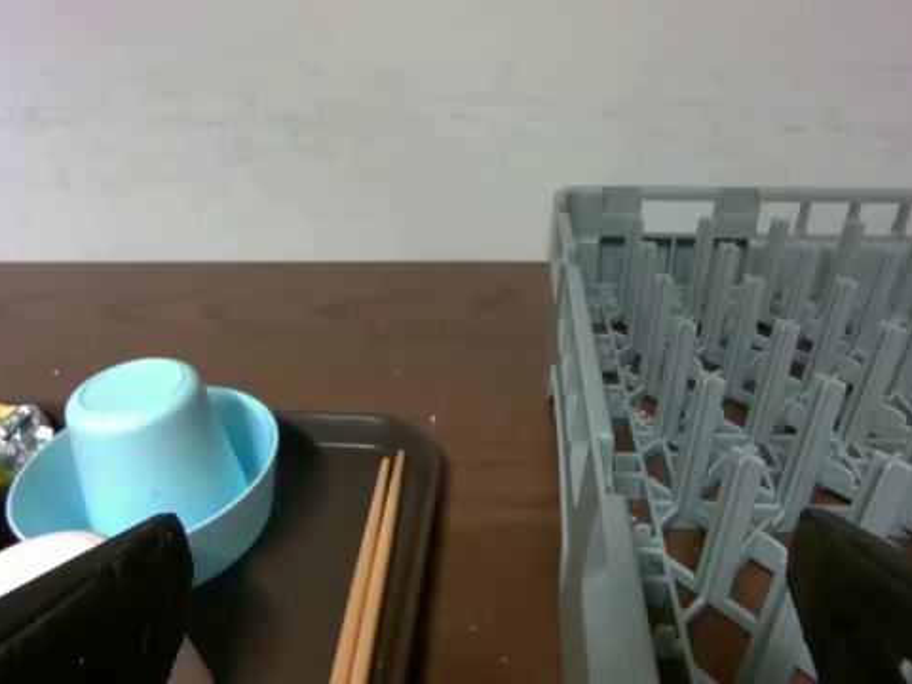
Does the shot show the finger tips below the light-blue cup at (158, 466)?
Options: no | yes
yes
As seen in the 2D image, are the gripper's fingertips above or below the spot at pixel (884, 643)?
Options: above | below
above
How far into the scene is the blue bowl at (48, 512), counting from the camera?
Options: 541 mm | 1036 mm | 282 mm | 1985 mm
282 mm
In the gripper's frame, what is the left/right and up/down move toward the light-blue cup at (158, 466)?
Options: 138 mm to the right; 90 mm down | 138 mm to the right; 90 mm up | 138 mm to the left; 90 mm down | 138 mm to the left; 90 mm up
138 mm to the left; 90 mm down
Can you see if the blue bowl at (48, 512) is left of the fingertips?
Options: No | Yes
Yes
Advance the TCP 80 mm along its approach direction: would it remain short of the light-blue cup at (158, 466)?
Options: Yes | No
Yes
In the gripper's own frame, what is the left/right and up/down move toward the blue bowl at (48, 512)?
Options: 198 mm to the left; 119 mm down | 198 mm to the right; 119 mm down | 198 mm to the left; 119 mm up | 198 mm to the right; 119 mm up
198 mm to the left; 119 mm down
